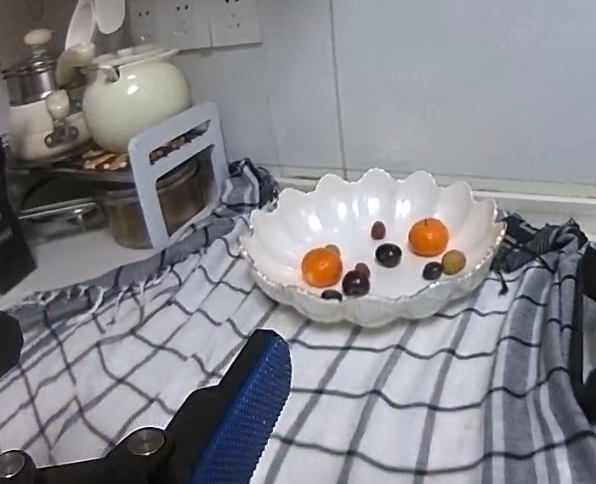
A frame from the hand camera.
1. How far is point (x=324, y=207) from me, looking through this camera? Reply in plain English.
The camera is separated from point (x=324, y=207) by 662 mm.
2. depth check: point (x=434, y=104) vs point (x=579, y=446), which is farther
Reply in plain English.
Comparing point (x=434, y=104) with point (x=579, y=446), the object at greater depth is point (x=434, y=104).
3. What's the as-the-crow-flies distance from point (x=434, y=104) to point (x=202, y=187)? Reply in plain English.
The straight-line distance between point (x=434, y=104) and point (x=202, y=187) is 361 mm.
